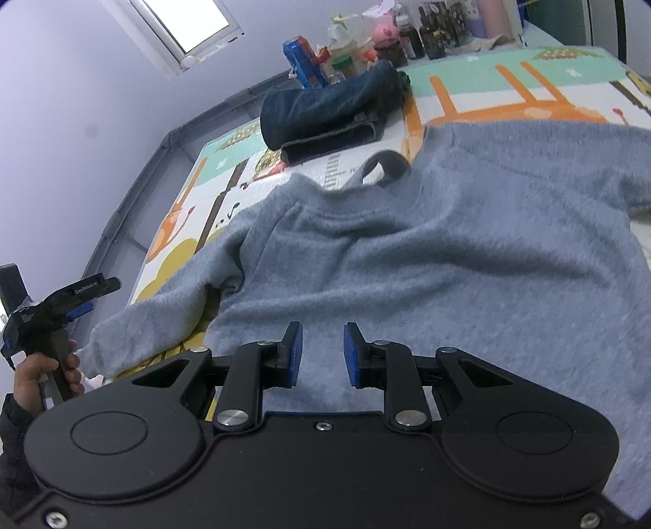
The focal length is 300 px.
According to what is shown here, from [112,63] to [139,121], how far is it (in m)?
0.444

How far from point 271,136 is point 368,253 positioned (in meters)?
0.346

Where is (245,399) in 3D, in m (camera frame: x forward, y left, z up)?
(0.062, 0.018, -0.032)

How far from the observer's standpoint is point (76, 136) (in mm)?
1078

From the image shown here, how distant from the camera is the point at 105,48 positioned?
3.570 feet

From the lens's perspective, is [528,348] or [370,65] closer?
[528,348]

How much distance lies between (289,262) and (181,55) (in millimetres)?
1763

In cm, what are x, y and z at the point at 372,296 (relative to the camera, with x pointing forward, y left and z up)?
(30.8, -5.0, -3.8)

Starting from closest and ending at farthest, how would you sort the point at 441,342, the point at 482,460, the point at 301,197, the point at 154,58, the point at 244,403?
the point at 482,460 < the point at 244,403 < the point at 441,342 < the point at 301,197 < the point at 154,58

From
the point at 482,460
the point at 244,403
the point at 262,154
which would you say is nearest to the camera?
the point at 482,460

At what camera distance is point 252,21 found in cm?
107.5

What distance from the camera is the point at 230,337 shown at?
1.172ft

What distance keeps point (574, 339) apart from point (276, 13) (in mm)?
1525

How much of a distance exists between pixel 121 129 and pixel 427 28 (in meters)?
1.619

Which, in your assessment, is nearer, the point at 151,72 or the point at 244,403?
the point at 244,403

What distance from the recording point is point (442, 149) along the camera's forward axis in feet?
1.145

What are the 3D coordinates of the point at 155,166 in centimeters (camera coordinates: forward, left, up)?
(152.0, 98.1, 54.3)

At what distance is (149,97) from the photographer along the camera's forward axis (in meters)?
1.427

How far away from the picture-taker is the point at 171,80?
4.467ft

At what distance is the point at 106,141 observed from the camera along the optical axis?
4.098 ft

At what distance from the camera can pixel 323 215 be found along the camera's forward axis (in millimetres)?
380

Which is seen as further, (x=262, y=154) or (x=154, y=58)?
(x=154, y=58)

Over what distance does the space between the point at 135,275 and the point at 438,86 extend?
1.542 metres
